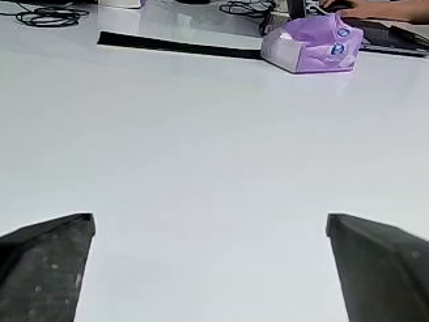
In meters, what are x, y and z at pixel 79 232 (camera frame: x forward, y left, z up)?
(0.092, 0.031, -0.017)

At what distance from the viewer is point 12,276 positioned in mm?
65

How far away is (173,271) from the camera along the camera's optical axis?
7.76 inches

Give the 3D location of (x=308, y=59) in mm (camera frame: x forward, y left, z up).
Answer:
(542, -125, 134)

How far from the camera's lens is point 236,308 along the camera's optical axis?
17.8cm

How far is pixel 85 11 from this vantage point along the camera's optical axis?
2.526 feet

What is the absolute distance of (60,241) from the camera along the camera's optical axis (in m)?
0.082

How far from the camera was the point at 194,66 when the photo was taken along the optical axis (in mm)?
536

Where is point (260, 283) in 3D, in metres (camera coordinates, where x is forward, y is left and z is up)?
(0.194, -0.023, -0.062)

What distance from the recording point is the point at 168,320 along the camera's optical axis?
170 millimetres

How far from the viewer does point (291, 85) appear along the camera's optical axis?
0.506 m

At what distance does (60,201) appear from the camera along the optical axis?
0.246 metres
